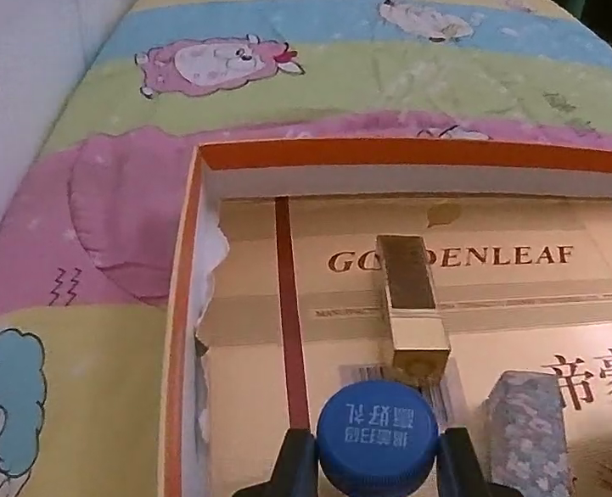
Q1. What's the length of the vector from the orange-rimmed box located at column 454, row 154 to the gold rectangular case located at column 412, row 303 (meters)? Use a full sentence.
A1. In the real scene, the orange-rimmed box located at column 454, row 154 and the gold rectangular case located at column 412, row 303 are separated by 0.096 meters, point to point.

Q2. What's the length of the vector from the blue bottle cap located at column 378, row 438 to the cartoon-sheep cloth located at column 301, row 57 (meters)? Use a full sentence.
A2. In the real scene, the blue bottle cap located at column 378, row 438 and the cartoon-sheep cloth located at column 301, row 57 are separated by 0.314 meters, point to point.

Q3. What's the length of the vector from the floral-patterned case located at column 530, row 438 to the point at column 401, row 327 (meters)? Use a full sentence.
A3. In the real scene, the floral-patterned case located at column 530, row 438 and the point at column 401, row 327 are separated by 0.053 meters, point to point.

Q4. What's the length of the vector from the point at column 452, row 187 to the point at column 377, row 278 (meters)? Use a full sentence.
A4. In the real scene, the point at column 452, row 187 and the point at column 377, row 278 are separated by 0.070 meters, point to point.

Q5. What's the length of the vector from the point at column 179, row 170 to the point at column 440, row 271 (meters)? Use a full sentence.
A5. In the real scene, the point at column 179, row 170 and the point at column 440, row 271 are separated by 0.141 meters, point to point.

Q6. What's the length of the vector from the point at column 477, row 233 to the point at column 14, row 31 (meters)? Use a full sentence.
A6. In the real scene, the point at column 477, row 233 and the point at column 14, row 31 are separated by 0.289 meters, point to point.

